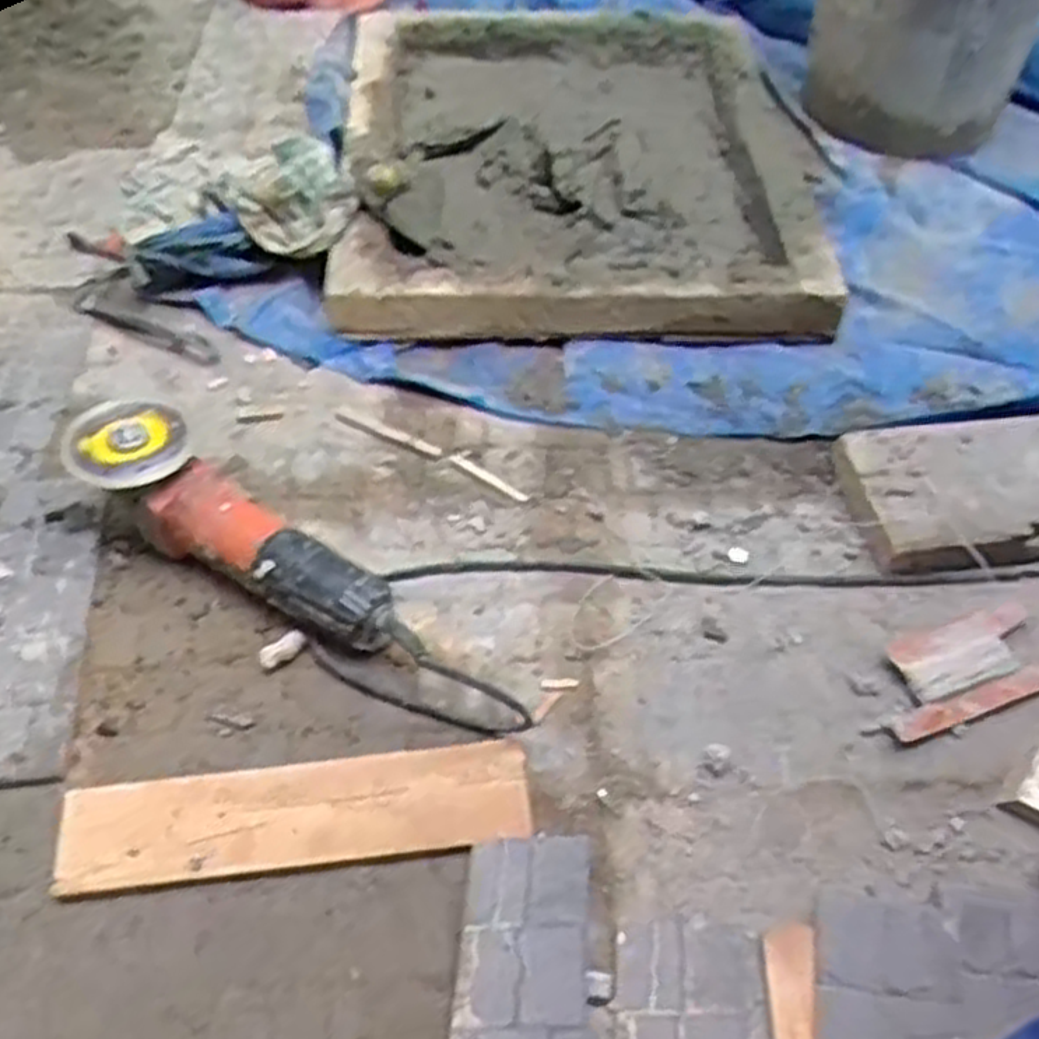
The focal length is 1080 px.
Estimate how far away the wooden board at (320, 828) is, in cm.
71.0
